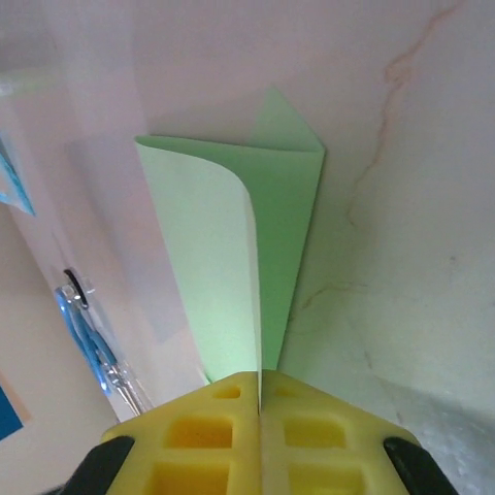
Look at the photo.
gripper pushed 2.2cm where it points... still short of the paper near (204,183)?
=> Yes
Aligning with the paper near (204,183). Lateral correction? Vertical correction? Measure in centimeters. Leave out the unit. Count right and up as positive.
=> -2, 4
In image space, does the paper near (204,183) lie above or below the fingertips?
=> Above
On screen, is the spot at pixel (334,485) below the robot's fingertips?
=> Yes
